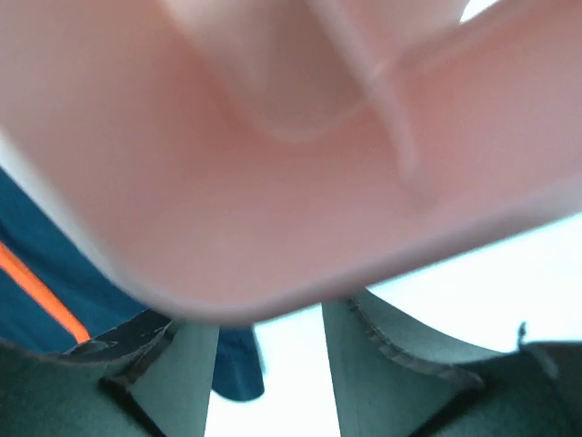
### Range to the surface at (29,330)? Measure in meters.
Roughly 0.242 m

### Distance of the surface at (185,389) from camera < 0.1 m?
Yes

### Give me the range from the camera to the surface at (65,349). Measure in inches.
Roughly 9.8 in

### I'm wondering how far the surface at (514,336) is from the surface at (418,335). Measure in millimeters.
Roughly 115 mm

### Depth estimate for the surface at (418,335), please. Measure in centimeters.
Roughly 7.8 cm

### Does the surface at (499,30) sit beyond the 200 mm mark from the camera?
No

